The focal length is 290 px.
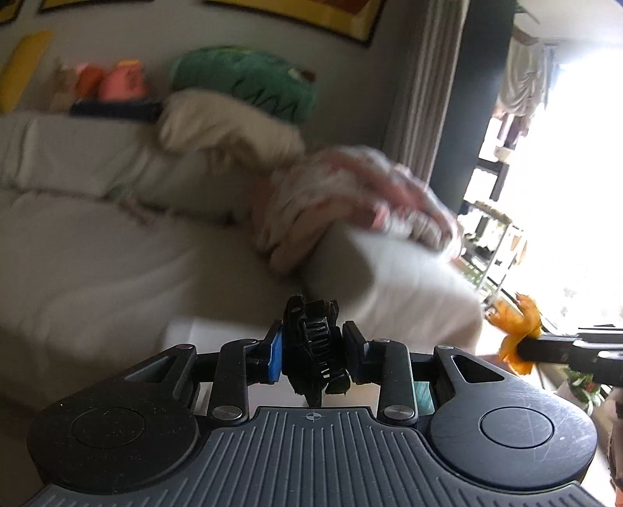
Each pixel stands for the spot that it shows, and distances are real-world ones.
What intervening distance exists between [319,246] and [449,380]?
579 millimetres

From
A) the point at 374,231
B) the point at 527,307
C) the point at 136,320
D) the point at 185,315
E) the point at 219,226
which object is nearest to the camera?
the point at 527,307

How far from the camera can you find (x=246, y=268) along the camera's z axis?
0.689 meters

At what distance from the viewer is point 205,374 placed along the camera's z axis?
3.33 inches

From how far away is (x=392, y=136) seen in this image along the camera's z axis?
865mm

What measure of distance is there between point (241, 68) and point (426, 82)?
1.877 ft

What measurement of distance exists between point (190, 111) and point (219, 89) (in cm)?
11.2

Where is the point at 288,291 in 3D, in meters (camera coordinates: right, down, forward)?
(-0.055, 0.078, 0.660)

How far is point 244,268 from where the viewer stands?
2.255 ft

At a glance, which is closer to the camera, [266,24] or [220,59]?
[220,59]

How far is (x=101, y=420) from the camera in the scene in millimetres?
47

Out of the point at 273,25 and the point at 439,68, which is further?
the point at 273,25

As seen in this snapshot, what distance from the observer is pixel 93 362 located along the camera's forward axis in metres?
0.350

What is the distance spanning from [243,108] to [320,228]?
461mm

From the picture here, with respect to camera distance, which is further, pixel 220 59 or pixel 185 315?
pixel 220 59

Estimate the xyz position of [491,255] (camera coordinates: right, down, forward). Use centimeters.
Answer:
(139.5, -1.3, 196.8)

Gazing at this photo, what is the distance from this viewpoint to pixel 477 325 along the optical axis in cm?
48.0

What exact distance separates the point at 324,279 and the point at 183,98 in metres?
0.680

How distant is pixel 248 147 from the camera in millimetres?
799

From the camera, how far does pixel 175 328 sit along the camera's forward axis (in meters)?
0.363

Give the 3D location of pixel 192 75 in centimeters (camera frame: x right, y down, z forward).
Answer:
(-36.6, -55.4, 70.9)

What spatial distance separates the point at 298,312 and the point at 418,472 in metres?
0.100

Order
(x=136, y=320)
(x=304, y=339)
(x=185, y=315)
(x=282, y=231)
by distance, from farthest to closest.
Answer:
(x=282, y=231), (x=185, y=315), (x=136, y=320), (x=304, y=339)
